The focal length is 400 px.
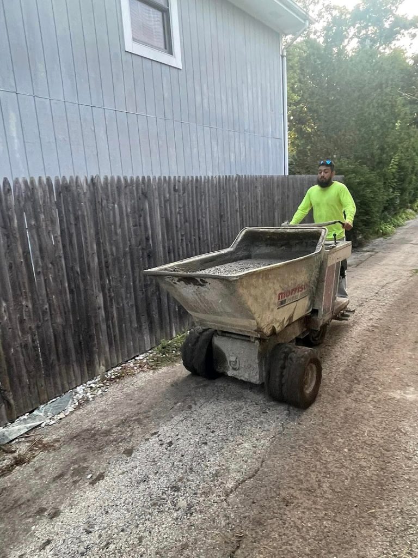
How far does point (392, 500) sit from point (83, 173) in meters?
5.08

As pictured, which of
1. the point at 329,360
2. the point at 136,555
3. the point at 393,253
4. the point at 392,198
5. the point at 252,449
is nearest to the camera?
the point at 136,555

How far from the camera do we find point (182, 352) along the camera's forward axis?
4.32 metres

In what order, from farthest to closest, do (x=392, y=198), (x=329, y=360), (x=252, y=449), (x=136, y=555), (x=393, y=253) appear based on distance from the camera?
(x=392, y=198), (x=393, y=253), (x=329, y=360), (x=252, y=449), (x=136, y=555)

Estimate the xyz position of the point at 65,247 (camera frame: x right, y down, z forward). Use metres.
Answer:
(-1.45, -0.32, 4.08)

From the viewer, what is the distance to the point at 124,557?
2.28m

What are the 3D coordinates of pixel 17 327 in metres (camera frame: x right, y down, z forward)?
(-1.73, 0.44, 3.65)

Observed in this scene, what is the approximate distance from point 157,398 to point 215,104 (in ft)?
20.4

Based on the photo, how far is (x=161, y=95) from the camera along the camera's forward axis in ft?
22.2

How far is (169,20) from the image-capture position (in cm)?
684

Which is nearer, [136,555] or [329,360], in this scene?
[136,555]

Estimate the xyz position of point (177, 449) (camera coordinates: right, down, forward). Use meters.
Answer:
(-0.25, 1.35, 3.20)

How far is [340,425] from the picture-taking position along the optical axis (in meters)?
3.37

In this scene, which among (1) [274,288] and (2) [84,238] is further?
(2) [84,238]

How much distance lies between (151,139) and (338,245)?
12.1 feet

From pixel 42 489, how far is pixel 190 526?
3.83ft

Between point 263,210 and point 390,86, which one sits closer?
point 263,210

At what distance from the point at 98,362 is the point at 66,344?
0.51 metres

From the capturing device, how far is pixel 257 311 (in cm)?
333

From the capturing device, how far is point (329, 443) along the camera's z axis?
3.13 meters

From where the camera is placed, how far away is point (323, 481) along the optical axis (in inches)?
108

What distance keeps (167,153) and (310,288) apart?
13.2 feet

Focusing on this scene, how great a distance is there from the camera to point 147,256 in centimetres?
507
